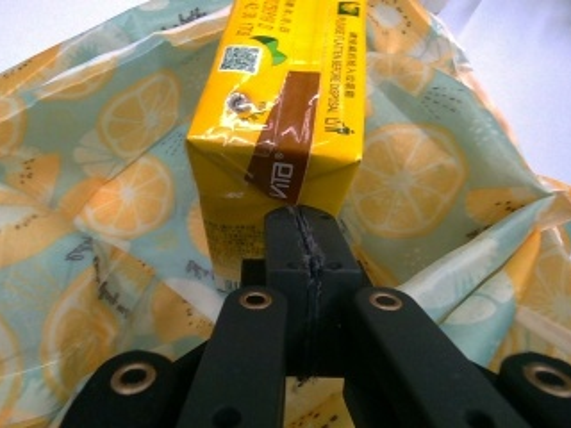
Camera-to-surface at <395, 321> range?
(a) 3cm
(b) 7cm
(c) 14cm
(b) 7cm
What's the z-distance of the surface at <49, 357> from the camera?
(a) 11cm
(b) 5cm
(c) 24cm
(a) 11cm
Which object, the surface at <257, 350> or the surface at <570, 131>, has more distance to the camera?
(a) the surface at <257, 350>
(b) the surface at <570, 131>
(b) the surface at <570, 131>
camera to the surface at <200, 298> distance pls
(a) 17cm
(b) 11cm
(a) 17cm
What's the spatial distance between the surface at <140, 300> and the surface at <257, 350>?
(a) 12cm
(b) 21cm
(a) 12cm
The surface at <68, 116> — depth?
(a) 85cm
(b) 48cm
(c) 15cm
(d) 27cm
(c) 15cm
